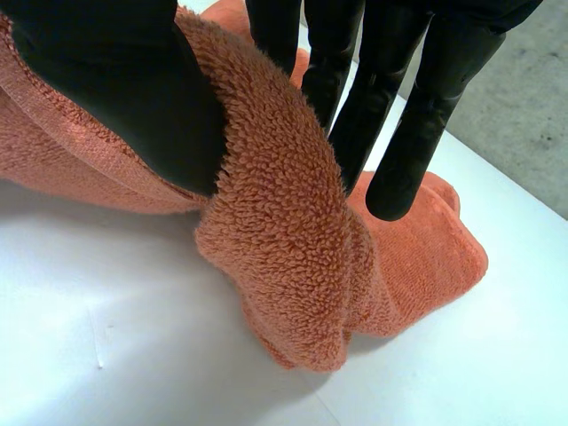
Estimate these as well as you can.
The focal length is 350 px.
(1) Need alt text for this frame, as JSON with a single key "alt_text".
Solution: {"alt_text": "Black robotic fingers holding a bunched orange towel over a white surface"}
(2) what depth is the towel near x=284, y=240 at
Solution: 0.10 m
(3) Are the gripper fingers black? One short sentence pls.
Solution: Yes, the gripper fingers are black.
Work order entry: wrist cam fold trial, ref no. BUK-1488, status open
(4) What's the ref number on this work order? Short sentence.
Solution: The work order's ref number is BUK-1488.
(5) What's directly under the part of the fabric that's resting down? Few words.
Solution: a white surface
